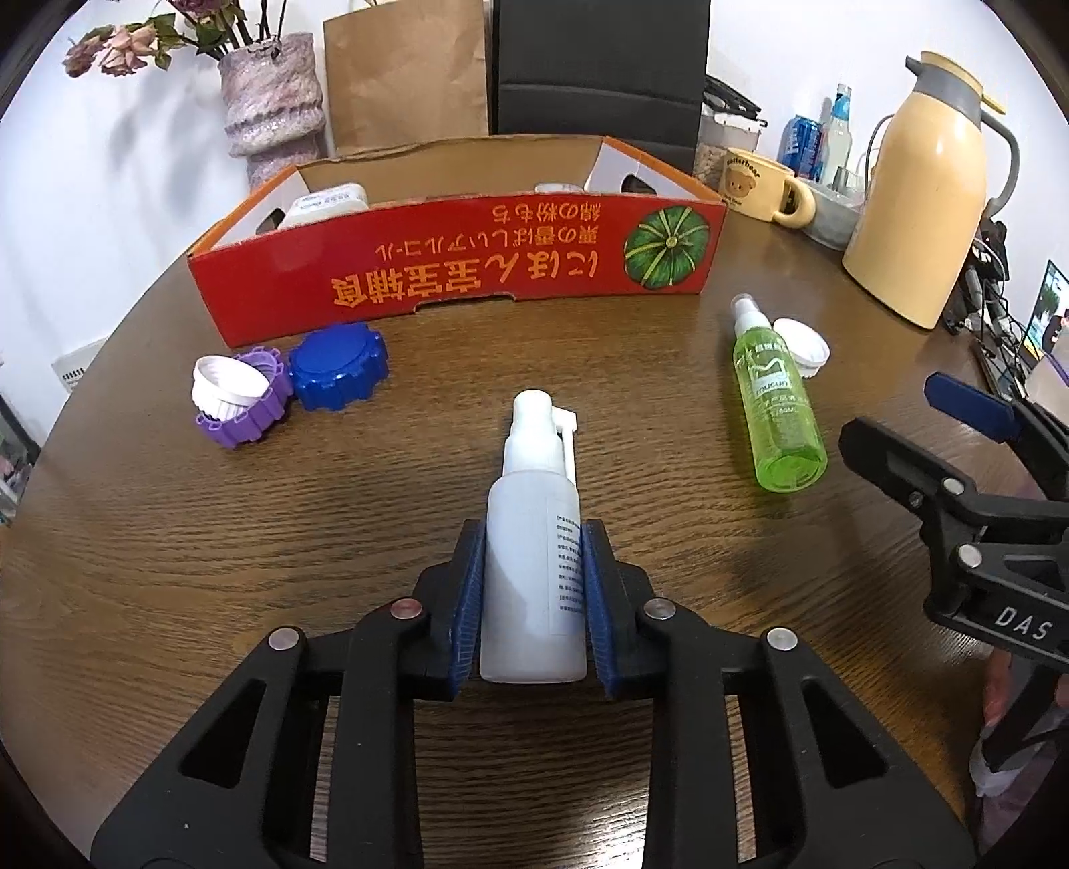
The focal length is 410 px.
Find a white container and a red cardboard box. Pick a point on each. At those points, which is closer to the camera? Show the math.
White container: pixel (532, 641), depth ~ 8.9 cm
Red cardboard box: pixel (458, 221), depth ~ 18.8 cm
Comparison: 8.9 < 18.8
Closer: white container
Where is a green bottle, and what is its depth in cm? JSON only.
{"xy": [785, 436], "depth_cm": 13.8}
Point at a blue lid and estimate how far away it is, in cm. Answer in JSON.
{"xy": [339, 363], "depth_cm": 17.4}
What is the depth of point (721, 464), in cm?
16.2
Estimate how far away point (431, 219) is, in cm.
18.4
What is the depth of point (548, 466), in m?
0.122
